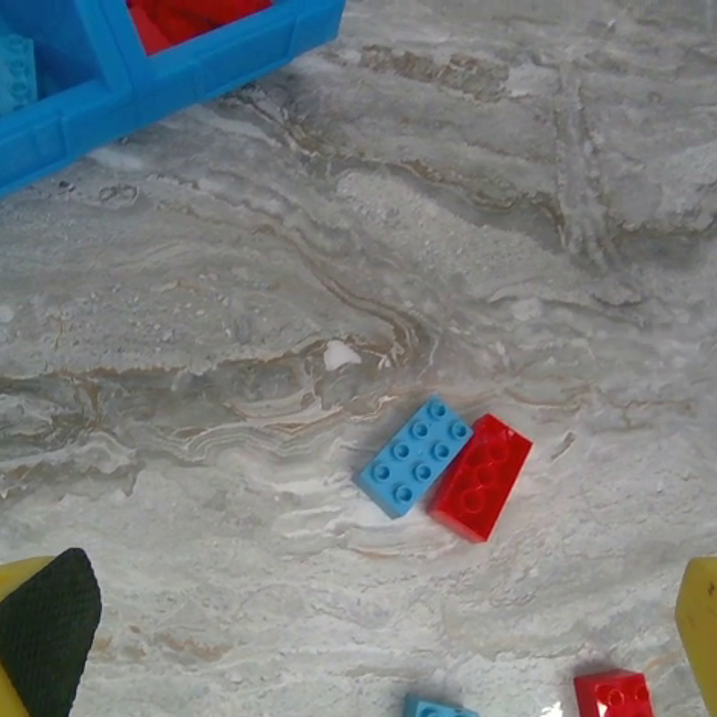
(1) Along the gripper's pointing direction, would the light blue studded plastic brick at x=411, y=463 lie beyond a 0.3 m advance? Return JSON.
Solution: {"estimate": false}
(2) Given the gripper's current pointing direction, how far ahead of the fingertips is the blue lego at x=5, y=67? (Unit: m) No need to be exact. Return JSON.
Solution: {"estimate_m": 0.30}
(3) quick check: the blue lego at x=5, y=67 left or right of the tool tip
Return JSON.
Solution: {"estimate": "left"}
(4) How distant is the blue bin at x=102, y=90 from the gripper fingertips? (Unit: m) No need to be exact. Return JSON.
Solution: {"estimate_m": 0.31}
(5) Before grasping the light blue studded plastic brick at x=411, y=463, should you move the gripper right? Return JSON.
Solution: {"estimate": true}
